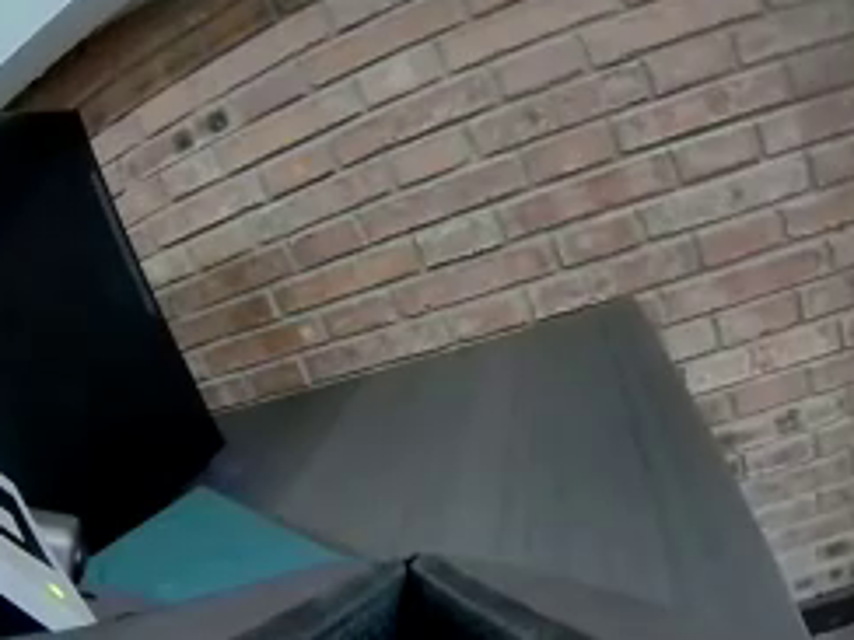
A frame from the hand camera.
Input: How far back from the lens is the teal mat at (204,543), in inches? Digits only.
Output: 14
